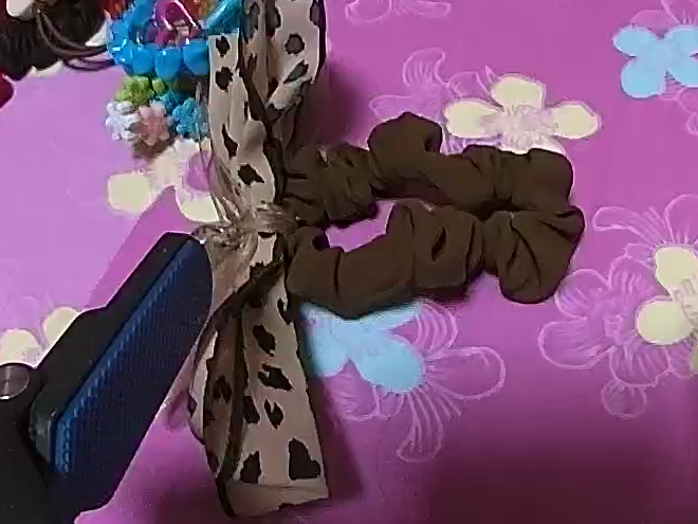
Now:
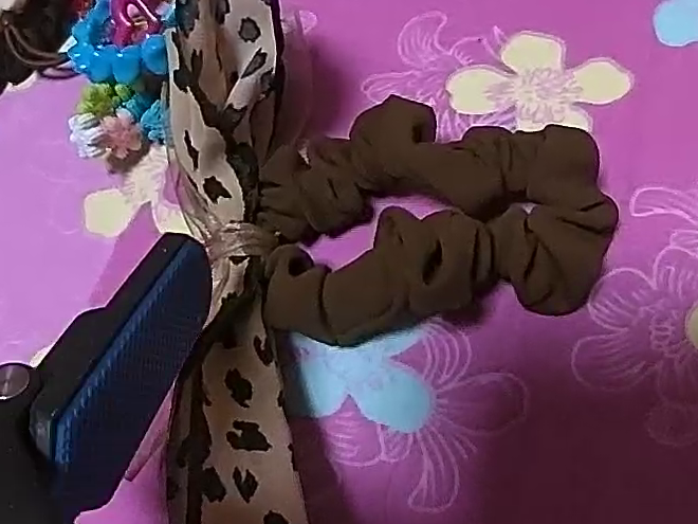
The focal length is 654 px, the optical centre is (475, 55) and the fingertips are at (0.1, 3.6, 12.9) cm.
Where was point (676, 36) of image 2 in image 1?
[639, 89]
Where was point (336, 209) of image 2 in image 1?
[350, 202]
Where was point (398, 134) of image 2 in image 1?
[412, 143]
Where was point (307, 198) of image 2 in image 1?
[327, 190]
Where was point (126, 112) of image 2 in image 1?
[159, 105]
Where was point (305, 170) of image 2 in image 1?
[325, 167]
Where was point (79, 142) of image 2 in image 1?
[116, 125]
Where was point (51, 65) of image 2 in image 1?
[78, 56]
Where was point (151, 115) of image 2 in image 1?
[183, 110]
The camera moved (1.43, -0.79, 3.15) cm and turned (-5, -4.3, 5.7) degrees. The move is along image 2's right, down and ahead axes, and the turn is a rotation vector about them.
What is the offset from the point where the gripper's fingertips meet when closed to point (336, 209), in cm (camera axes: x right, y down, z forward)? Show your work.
Same point in image 1: (350, 202)
Lens distortion: small
With the camera's turn undone = (350, 202) rotated by (5, 4.3, -5.7) degrees = (414, 151)
Shift in x = 414 - 336 = 78 px
Pixels from centre = 414 - 475 = -61 px
Depth = (focal length · move right - pixels from centre · move ahead) / shift = (654 · 1.43 - (-61) · 3.15) / 78 = (935.22 - (-192.15)) / 78 = 1127.37 / 78 = 14.5 cm
Right of the camera = (x - centre x) · depth / focal length = (336 - 475) · 14.5 / 654 = -3.1 cm
Down from the camera = (y - centre y) · depth / focal length = (209 - 55) · 14.5 / 654 = 3.4 cm
From the fingertips = (right, down, depth) - fingertips = (-3.1, 3.4, 14.5) - (0.1, 3.6, 12.9) = (-3.2, -0.2, 1.6) cm
If I closed now, would that point be between the fingertips? no
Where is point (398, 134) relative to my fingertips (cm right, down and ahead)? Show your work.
Same point in image 1: (412, 143)
Lens distortion: small
With the camera's turn undone = (412, 143) rotated by (5, 4.3, -5.7) degrees = (468, 89)
Shift in x = 468 - 398 = 70 px
Pixels from centre = 468 - 475 = -7 px
Depth = (focal length · move right - pixels from centre · move ahead) / shift = (654 · 1.43 - (-7) · 3.15) / 70 = (935.22 - (-22.05)) / 70 = 957.27 / 70 = 13.7 cm
Right of the camera = (x - centre x) · depth / focal length = (398 - 475) · 13.7 / 654 = -1.6 cm
Down from the camera = (y - centre y) · depth / focal length = (134 - 55) · 13.7 / 654 = 1.7 cm
From the fingertips = (right, down, depth) - fingertips = (-1.6, 1.7, 13.7) - (0.1, 3.6, 12.9) = (-1.7, -1.9, 0.8) cm
If I closed now, would that point be between the fingertips? maybe
